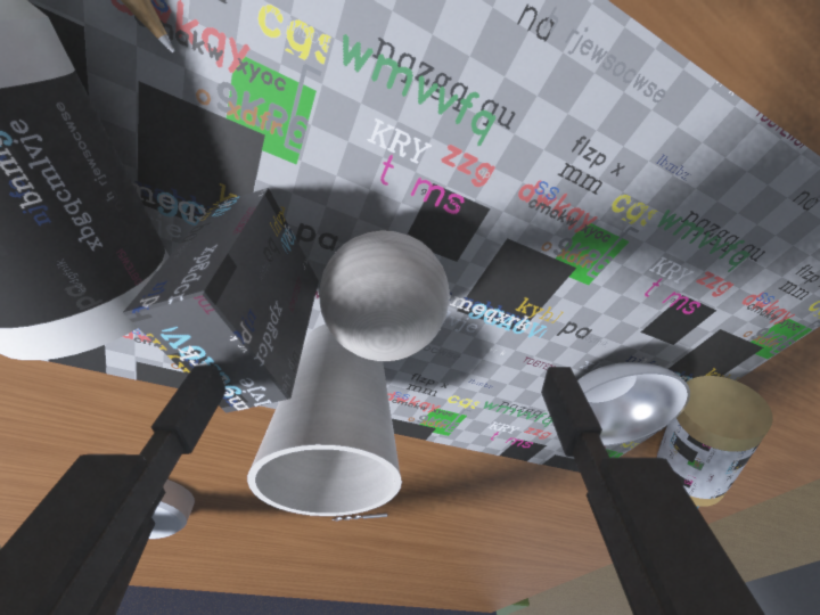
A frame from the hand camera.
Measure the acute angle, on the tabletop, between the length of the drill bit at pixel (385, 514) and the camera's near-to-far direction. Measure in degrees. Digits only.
89
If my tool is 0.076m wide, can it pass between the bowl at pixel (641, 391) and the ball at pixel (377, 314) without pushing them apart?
yes
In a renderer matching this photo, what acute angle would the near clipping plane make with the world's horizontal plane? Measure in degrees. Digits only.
40
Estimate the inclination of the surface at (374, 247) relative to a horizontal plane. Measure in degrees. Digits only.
80
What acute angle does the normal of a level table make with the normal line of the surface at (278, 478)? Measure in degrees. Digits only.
83
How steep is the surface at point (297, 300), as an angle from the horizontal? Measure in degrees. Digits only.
90
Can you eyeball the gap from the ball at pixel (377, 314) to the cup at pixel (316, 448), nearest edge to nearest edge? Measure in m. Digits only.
0.013
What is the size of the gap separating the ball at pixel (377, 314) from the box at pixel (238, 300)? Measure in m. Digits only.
0.008
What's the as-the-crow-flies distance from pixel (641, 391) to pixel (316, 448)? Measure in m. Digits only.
0.226
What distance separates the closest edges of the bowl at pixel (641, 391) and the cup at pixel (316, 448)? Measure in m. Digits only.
0.113
